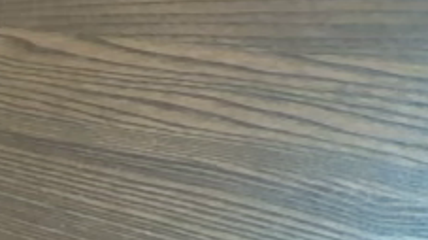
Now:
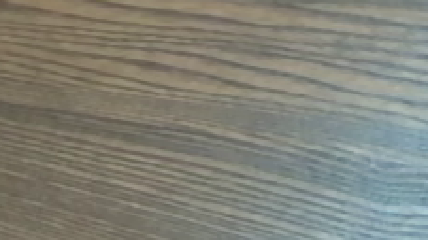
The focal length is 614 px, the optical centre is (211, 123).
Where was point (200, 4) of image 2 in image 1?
[215, 53]
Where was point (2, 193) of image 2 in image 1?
[21, 220]
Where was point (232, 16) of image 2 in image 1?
[244, 63]
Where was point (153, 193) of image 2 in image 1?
[166, 222]
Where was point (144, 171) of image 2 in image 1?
[157, 201]
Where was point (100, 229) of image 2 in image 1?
out of view
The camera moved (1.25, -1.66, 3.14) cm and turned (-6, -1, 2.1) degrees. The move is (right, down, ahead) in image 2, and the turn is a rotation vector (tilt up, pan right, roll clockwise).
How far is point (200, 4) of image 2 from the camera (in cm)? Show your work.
In image 1: (215, 53)
Lens distortion: small
Corrected for the turn = (215, 53) rotated by (6, 1, -2.1) degrees = (222, -13)
Shift in x = 222 − 200 = 22 px
Pixels from centre = 222 − 211 = 11 px
Depth = (focal length × move right − pixels from centre × move ahead) / shift = (614 × 1.25 − 11 × 3.14) / 22 = (767.5 − 34.54) / 22 = 732.96 / 22 = 33.3 cm
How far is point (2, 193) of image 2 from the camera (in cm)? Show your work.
In image 1: (21, 220)
Lens distortion: small
Corrected for the turn = (21, 220) rotated by (6, 1, -2.1) degrees = (37, 161)
Shift in x = 37 − 2 = 35 px
Pixels from centre = 37 − 211 = -174 px
Depth = (focal length × move right − pixels from centre × move ahead) / shift = (614 × 1.25 − (-174) × 3.14) / 35 = (767.5 − (-546.36)) / 35 = 1313.86 / 35 = 37.5 cm
